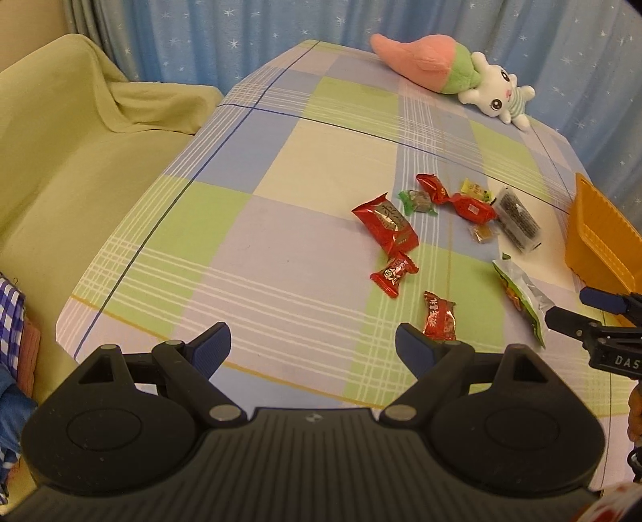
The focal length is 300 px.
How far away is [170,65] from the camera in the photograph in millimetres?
867

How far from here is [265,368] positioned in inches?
8.75

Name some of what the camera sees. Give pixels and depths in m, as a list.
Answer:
- big red packet [385, 227]: 0.281 m
- green-wrapped candy [417, 201]: 0.323 m
- red twist-wrapped candy [456, 201]: 0.326 m
- small red candy [394, 274]: 0.265 m
- yellow sachet [476, 190]: 0.356 m
- table [281, 249]: 0.285 m

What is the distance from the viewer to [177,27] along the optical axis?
29.23 inches

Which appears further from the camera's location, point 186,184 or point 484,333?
point 186,184

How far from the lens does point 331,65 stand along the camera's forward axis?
1.814 feet

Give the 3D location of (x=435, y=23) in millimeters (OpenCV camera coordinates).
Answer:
(344, -653, 607)

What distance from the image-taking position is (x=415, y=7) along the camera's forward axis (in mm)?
584

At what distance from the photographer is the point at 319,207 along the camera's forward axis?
1.050 ft

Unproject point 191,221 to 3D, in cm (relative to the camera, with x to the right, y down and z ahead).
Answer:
(-12.6, -3.4, 29.2)

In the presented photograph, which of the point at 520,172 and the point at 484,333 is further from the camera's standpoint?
the point at 520,172

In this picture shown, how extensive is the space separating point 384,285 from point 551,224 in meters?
0.33

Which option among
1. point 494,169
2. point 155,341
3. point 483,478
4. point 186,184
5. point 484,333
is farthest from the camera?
point 494,169

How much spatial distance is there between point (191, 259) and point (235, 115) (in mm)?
257

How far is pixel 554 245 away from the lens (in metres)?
0.34

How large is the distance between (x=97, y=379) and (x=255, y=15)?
97.8 centimetres

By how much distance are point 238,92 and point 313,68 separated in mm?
188

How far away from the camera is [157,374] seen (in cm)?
8.5
